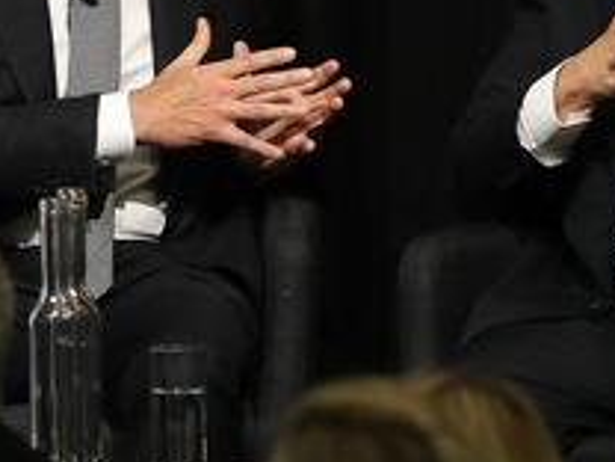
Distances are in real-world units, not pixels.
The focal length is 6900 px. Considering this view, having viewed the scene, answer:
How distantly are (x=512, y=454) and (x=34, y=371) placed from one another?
11.4 ft

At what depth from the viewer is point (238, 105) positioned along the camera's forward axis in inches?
387

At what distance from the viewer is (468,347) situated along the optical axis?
32.0 feet

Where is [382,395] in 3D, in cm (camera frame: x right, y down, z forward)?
(6, 13, 526)

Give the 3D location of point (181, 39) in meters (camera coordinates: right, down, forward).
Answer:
(-0.19, -0.29, 10.45)

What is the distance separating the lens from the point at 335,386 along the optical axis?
5.34 meters

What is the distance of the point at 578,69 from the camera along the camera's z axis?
9448 millimetres

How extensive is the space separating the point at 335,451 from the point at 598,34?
489 centimetres

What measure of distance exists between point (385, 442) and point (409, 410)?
0.13 metres

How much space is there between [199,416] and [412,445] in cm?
423

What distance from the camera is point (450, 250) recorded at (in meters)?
9.91

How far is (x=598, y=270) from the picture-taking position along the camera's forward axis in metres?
9.80

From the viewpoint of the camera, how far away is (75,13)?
34.2ft

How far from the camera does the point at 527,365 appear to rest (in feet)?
31.1

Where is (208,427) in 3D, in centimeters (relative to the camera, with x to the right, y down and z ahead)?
(-14, 28, 969)

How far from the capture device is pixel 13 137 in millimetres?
9990

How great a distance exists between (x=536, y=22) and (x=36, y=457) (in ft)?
12.4

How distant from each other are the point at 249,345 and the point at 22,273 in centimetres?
45
